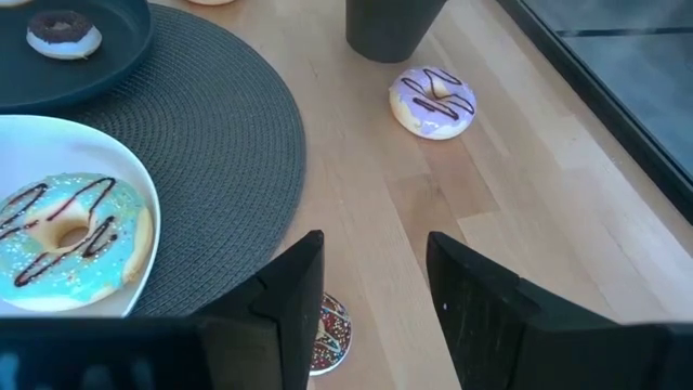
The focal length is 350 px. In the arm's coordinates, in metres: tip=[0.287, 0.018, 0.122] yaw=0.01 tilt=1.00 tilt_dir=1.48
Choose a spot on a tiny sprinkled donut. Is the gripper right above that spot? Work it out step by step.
Tiny sprinkled donut: pixel (56, 276)
Spot straight below the gripper: (333, 346)
Offset right in the picture ≈ -0.149 m
Offset up in the picture ≈ 0.023 m
Picture right, in the arm's axes = (cos(yaw), sin(yaw)) = (cos(0.01), sin(0.01)) = (1.000, 0.010)
Picture up, in the arm's axes = (-sin(yaw), cos(yaw)) = (-0.010, 1.000)
Move = offset right × picture right + offset up × picture up = -0.149 × (1.000, 0.010) + 0.023 × (-0.010, 1.000) = (-0.149, 0.022) m
Goal = tip + move = (0.287, 0.018) + (-0.149, 0.022) = (0.138, 0.040) m
Distance to move = √((-0.149)² + 0.022²) = 0.151 m
Lined up (within 0.02 m)? 0.151 ≥ 0.02, so no
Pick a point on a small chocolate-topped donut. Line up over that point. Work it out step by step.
Small chocolate-topped donut: pixel (63, 36)
Spot straight below the gripper: (333, 346)
Offset right in the picture ≈ -0.234 m
Offset up in the picture ≈ 0.227 m
Picture right, in the arm's axes = (cos(yaw), sin(yaw)) = (cos(0.01), sin(0.01)) = (1.000, 0.010)
Picture up, in the arm's axes = (-sin(yaw), cos(yaw)) = (-0.010, 1.000)
Move = offset right × picture right + offset up × picture up = -0.234 × (1.000, 0.010) + 0.227 × (-0.010, 1.000) = (-0.236, 0.225) m
Goal = tip + move = (0.287, 0.018) + (-0.236, 0.225) = (0.051, 0.243) m
Distance to move = √((-0.236)² + 0.225²) = 0.326 m
Lined up already (within 0.02 m)? 0.326 ≥ 0.02, so no
